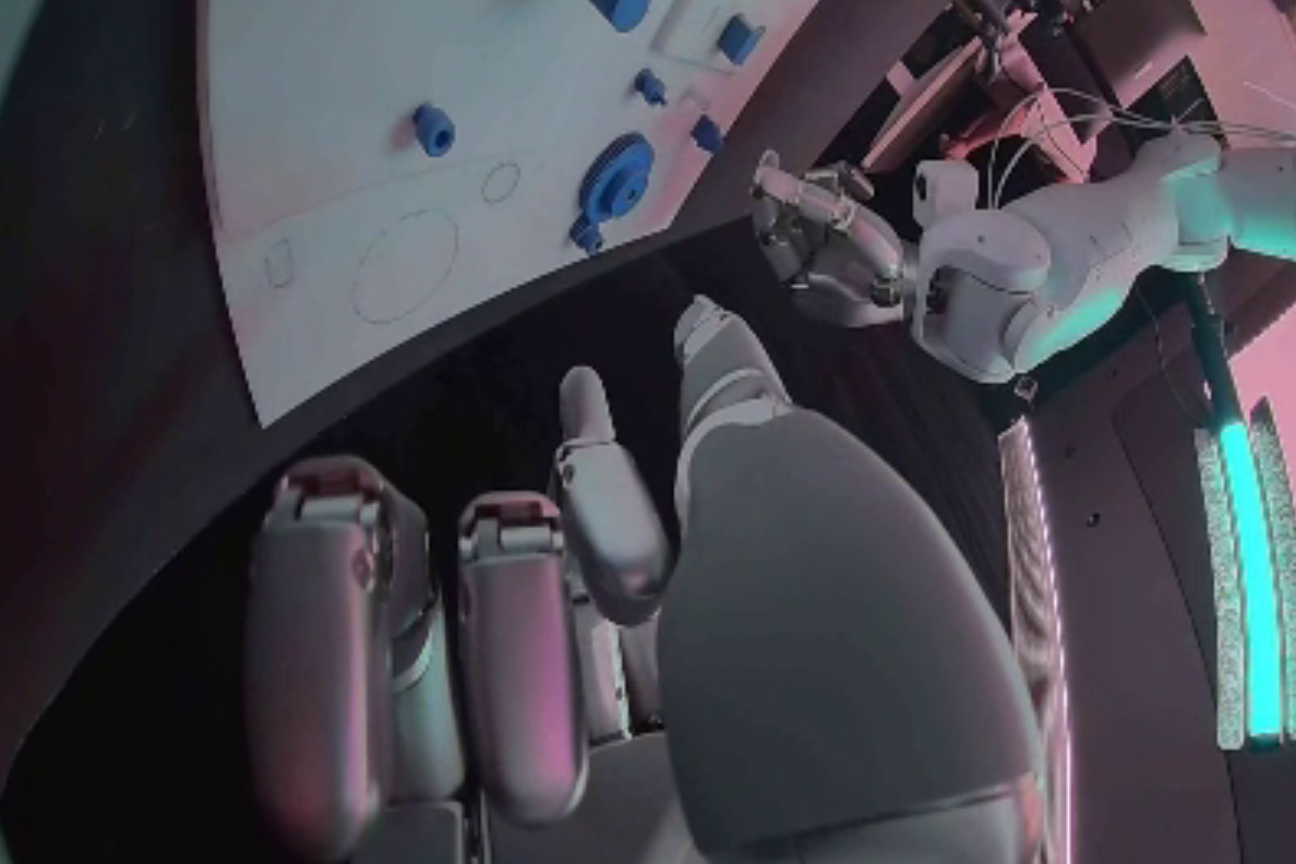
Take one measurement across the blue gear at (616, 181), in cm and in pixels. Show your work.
True span ≈ 7.4 cm
Endpoints: (571, 234), (647, 145)
Span in the image = √((647 − 571)² + (234 − 145)²) = 117 px
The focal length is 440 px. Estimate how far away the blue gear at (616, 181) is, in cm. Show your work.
Depth = focal length × true span / span in the image = 440 × 7.4 / 117 = 27.8 cm
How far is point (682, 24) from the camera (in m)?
0.195
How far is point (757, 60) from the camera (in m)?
0.287
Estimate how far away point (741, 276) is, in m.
1.139
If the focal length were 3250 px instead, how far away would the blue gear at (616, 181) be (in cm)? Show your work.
Depth = focal length × true span / span in the image = 3250 × 7.4 / 117 = 205.6 cm
